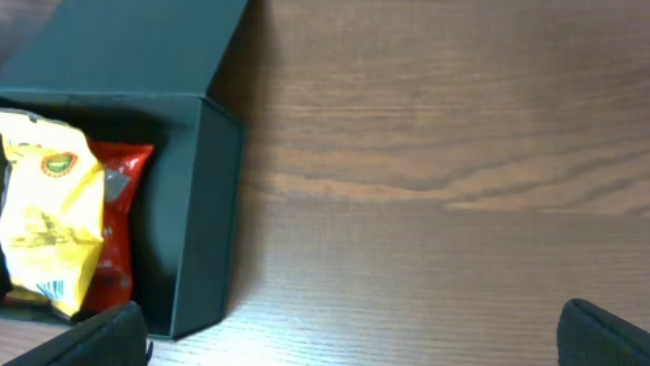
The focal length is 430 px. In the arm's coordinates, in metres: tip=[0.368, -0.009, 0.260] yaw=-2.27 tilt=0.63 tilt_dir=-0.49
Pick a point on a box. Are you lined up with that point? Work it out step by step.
Box: at (112, 72)
Spot straight below the gripper: (395, 278)
Error right in the image ≈ -0.224 m
Error up in the image ≈ 0.164 m
Image right, in the arm's axes = (cos(yaw), sin(yaw)) = (cos(-2.27), sin(-2.27)) = (-0.644, -0.765)
Image up, in the arm's axes = (-sin(yaw), cos(yaw)) = (0.765, -0.644)
Move = error right * image right + error up * image up = -0.224 * (-0.644, -0.765) + 0.164 * (0.765, -0.644) = (0.270, 0.066) m
Goal = tip + move = (0.368, -0.009) + (0.270, 0.066) = (0.638, 0.057) m
Distance to move = sqrt(0.270^2 + 0.066^2) = 0.278 m
Lined up (within 0.02 m)? 0.278 >= 0.02, so no
